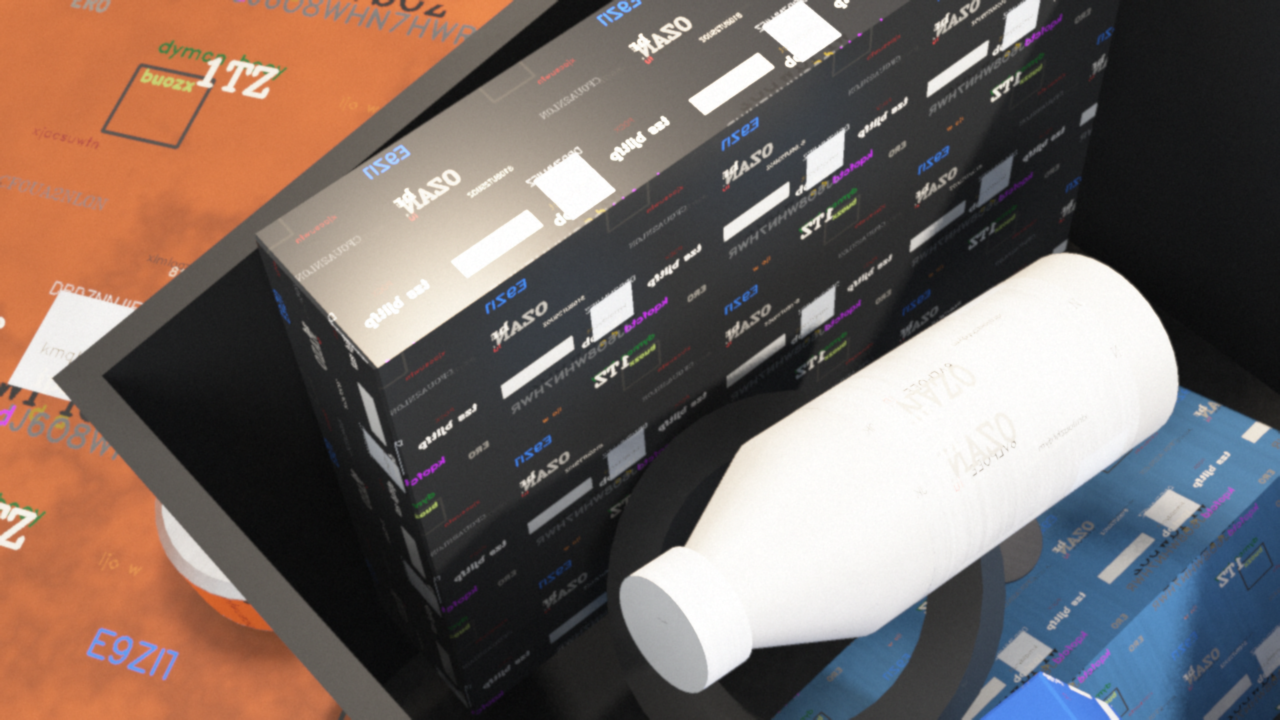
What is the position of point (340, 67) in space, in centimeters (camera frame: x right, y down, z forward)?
(-12.0, -11.7, 83.6)

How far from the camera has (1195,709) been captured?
1.906ft

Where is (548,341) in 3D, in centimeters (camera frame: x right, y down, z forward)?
(-2.2, -0.4, 49.4)

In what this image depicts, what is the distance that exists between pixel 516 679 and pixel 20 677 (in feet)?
0.687

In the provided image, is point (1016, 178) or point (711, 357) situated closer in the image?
point (711, 357)

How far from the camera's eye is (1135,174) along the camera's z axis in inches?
25.76

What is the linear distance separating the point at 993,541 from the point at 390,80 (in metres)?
0.410

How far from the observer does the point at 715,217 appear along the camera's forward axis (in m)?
0.508

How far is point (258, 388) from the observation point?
1.811 ft

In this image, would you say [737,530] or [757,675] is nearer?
[737,530]

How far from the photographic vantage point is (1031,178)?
62.4 centimetres

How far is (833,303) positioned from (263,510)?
171 millimetres

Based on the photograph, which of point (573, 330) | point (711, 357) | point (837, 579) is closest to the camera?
point (837, 579)

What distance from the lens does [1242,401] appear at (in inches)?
26.89

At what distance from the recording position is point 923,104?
0.543 metres

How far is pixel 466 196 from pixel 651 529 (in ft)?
0.433

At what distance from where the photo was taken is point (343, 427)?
517 mm
